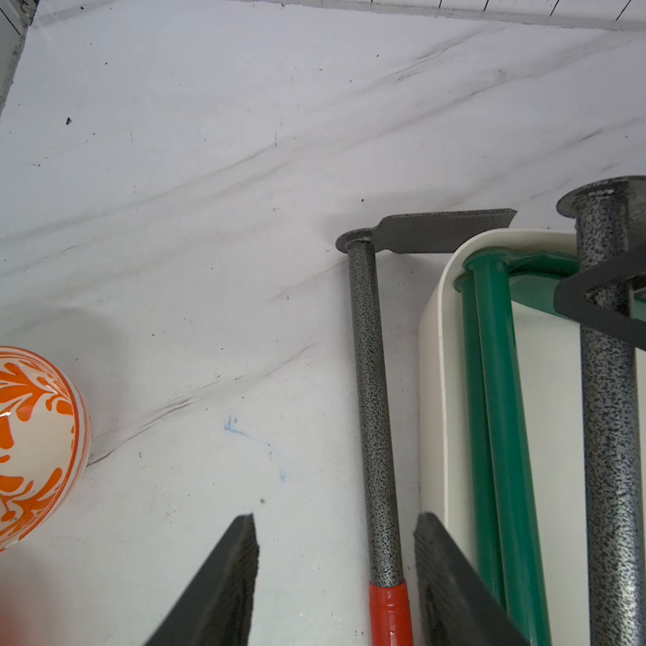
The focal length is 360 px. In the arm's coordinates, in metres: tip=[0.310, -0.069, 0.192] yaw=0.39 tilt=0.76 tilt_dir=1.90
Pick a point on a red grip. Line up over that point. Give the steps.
Red grip: at (392, 617)
Where the gripper would land: (303, 470)
Offset right in the image ≈ 0.056 m
Offset up in the image ≈ -0.080 m
Image right, in the arm's axes = (cos(yaw), sin(yaw)) = (cos(0.39), sin(0.39)) = (0.925, 0.380)
Image up, in the arm's axes = (-sin(yaw), cos(yaw)) = (-0.380, 0.925)
Move = offset right × image right + offset up × image up = 0.056 × (0.925, 0.380) + (-0.080) × (-0.380, 0.925) = (0.082, -0.053) m
Target = tip + move = (0.310, -0.069) + (0.082, -0.053) = (0.392, -0.122) m
Length of the move = √(0.082² + (-0.053)²) = 0.098 m
Lined up before moving (within 0.02 m)? 0.098 ≥ 0.02, so no
